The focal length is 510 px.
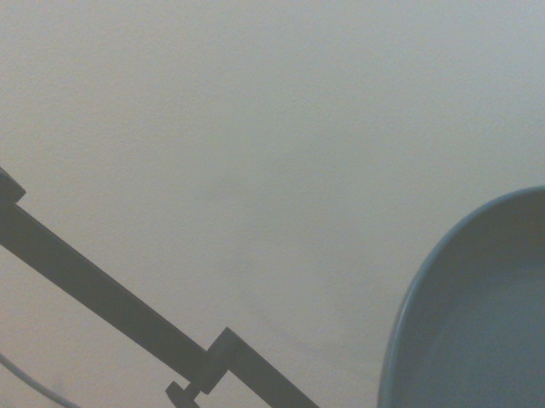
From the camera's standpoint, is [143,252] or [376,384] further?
[376,384]

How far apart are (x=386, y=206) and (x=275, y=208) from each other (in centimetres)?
12.9

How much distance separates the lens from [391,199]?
0.58 meters

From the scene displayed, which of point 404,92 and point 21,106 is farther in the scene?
point 404,92

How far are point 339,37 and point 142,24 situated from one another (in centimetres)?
20.0

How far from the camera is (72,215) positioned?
1.612 ft

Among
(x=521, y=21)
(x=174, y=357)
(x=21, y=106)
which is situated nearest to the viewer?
(x=174, y=357)

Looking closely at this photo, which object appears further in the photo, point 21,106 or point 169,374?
point 169,374

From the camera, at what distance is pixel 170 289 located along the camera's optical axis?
1.721 ft

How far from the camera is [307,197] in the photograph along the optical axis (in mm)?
553

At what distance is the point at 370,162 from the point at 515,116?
0.632 ft

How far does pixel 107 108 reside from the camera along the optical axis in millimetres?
489

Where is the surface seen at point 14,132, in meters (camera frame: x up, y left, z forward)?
(0.071, 0.233, 0.473)

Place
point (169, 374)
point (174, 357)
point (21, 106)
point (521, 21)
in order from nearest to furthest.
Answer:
point (174, 357) → point (21, 106) → point (169, 374) → point (521, 21)

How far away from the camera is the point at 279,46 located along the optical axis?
527 millimetres

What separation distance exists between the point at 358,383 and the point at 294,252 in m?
0.18

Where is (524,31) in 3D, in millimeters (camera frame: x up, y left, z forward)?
(209, -296, 604)

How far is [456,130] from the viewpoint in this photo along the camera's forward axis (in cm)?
59.2

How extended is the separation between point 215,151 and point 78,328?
219mm

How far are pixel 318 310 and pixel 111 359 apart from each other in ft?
0.73

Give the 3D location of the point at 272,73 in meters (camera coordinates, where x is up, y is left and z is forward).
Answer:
(0.140, -0.003, 0.527)

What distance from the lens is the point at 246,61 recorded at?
51.9 centimetres

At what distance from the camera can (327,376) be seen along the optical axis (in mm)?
584
